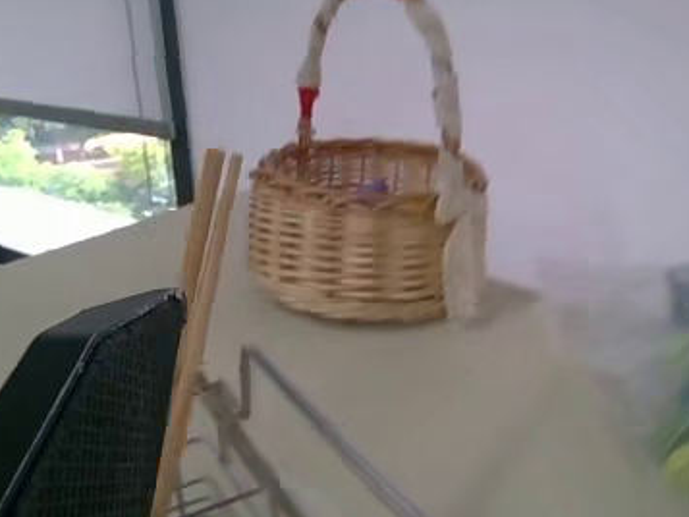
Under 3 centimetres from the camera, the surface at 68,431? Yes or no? No.
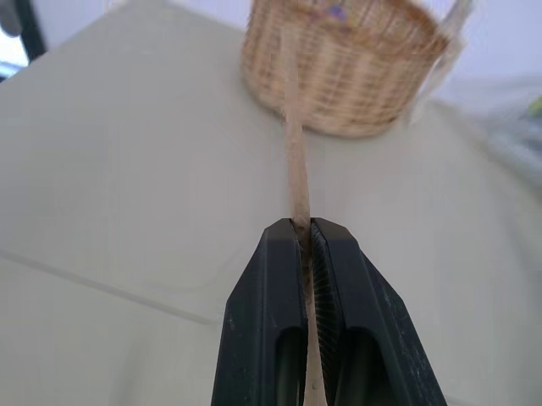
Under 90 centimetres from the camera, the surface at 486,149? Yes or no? Yes.
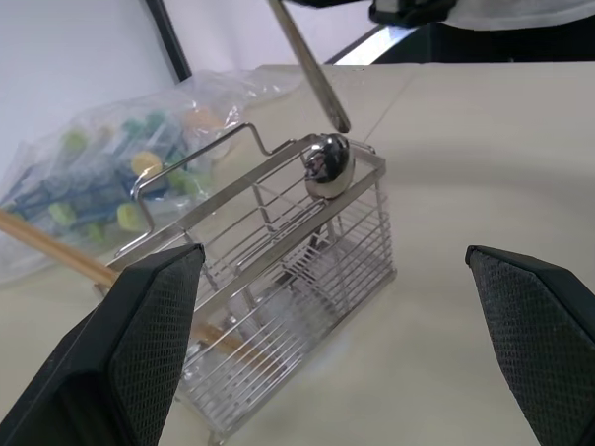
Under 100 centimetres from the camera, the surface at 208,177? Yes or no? Yes.
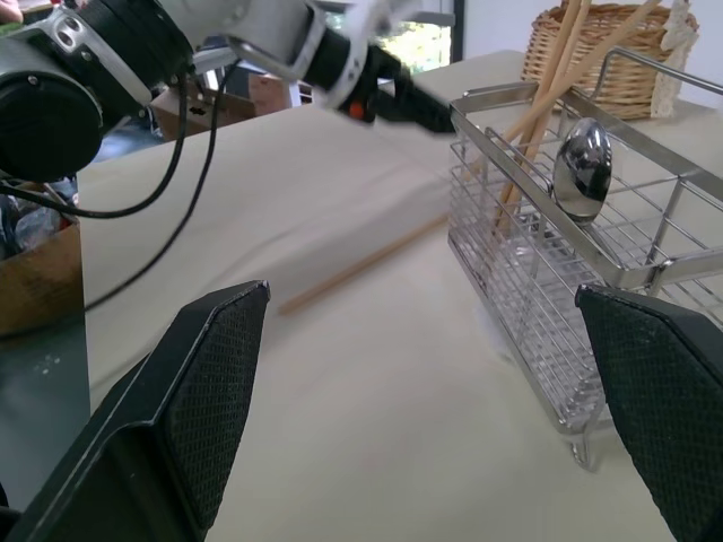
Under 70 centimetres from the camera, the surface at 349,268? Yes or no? Yes.
